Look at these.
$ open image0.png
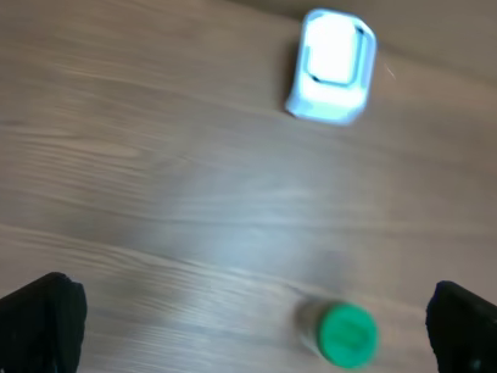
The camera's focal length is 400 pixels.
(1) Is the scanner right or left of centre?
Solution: right
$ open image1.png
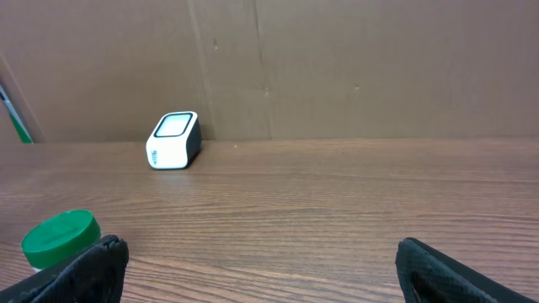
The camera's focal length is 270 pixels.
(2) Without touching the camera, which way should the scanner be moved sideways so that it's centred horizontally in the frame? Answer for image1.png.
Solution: right
